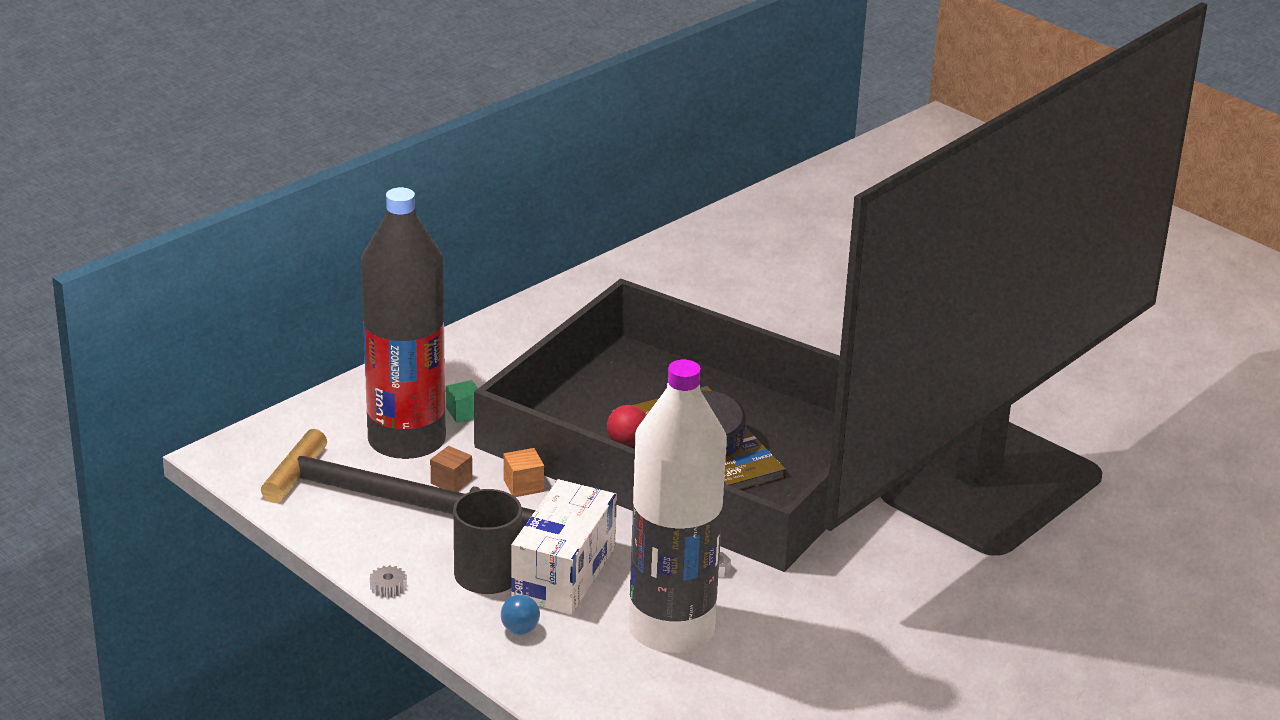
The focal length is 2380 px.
What depth does the camera see the block at column 451, row 469 at in metres?
=> ~2.58 m
Which sits further from the lens, the surface at column 942, row 530 or the surface at column 0, row 464?
=> the surface at column 0, row 464
Depth reading at the bottle at column 403, row 334 in metres?
=> ~2.56 m
is the box at column 564, row 546 behind the surface at column 1, row 501 depth-wise
=> no
What's the range from the camera to the surface at column 773, row 551 in metres?
=> ~2.49 m
